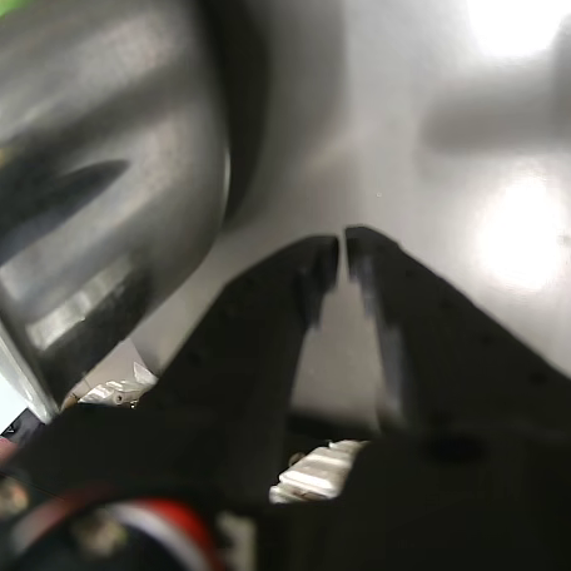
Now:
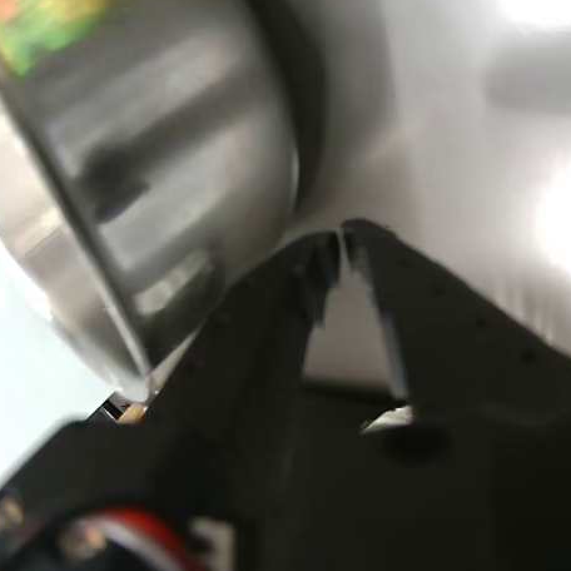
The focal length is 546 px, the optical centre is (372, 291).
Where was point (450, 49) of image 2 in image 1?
[414, 50]
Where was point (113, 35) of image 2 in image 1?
[51, 10]
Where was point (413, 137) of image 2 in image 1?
[363, 144]
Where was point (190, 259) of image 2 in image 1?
[115, 266]
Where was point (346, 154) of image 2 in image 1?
[287, 159]
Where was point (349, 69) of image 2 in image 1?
[300, 65]
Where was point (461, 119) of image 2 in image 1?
[418, 128]
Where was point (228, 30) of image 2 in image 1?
[174, 14]
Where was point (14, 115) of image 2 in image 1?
out of view
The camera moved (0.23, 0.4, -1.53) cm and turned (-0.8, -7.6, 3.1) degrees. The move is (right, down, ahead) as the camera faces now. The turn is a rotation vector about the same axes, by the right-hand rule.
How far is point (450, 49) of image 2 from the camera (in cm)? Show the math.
In image 1: (414, 50)
Lens distortion: too large to triangulate
Depth by eye ~ 14.1 cm
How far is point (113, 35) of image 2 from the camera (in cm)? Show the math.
In image 1: (51, 10)
Lens distortion: too large to triangulate
Depth by eye ~ 11.8 cm
